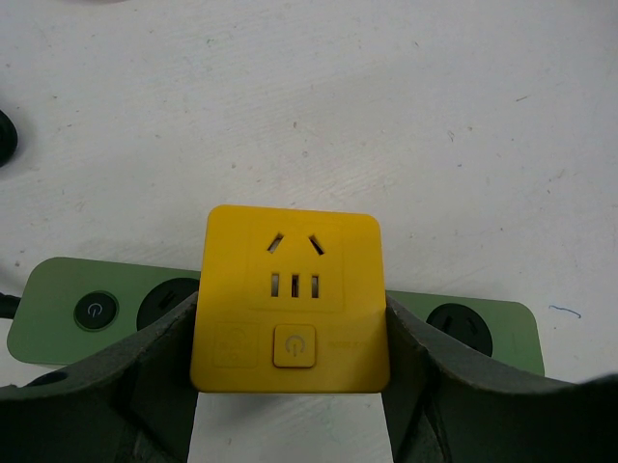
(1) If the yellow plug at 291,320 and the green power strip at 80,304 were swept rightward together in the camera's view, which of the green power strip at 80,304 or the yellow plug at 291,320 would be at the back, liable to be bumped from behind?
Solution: the green power strip
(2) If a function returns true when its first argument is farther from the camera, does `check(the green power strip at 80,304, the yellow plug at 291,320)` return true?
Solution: yes
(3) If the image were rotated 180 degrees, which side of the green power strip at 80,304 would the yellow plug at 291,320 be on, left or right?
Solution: left
